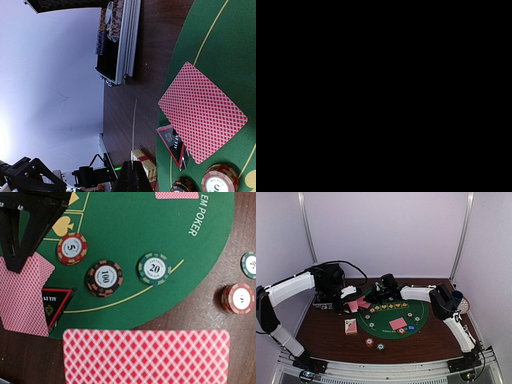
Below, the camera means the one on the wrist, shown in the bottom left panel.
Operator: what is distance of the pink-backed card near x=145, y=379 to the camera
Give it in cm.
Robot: 6.4 centimetres from the camera.
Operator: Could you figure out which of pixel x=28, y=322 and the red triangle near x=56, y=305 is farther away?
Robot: The red triangle near x=56, y=305 is deeper.
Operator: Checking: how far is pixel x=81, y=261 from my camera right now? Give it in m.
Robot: It's roughly 0.247 metres from the lens.
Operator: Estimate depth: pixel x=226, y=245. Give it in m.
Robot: The depth is 0.243 metres.
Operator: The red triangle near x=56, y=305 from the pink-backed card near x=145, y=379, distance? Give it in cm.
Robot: approx 19.5 centimetres
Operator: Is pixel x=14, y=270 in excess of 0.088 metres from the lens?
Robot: Yep.
